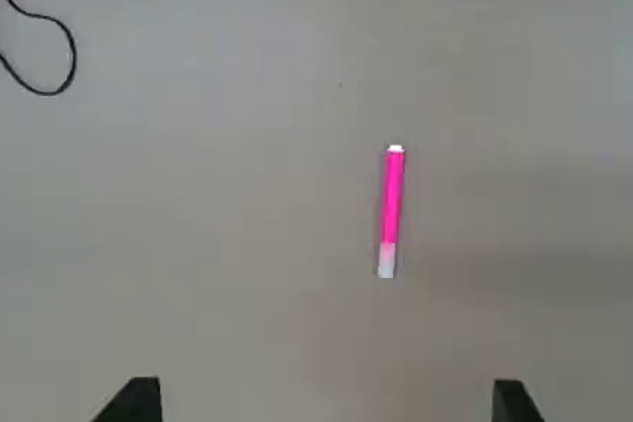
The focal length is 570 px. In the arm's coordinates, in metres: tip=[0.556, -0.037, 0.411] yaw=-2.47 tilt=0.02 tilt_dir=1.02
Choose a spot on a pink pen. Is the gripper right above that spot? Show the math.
Pink pen: pixel (392, 200)
Spot straight below the gripper: (368, 198)
Offset right in the image ≈ 0.023 m
Offset up in the image ≈ 0.000 m
Image right, in the arm's axes = (cos(yaw), sin(yaw)) = (cos(-2.47), sin(-2.47)) = (-0.783, -0.622)
Image up, in the arm's axes = (-sin(yaw), cos(yaw)) = (0.622, -0.783)
Move = offset right * image right + offset up * image up = 0.023 * (-0.783, -0.622) + 0.000 * (0.622, -0.783) = (-0.018, -0.014) m
New position = tip + move = (0.556, -0.037) + (-0.018, -0.014) = (0.538, -0.051) m
Length of the move = sqrt((-0.018)^2 + (-0.014)^2) = 0.023 m
Lined up (within 0.02 m)? 0.023 >= 0.02, so no
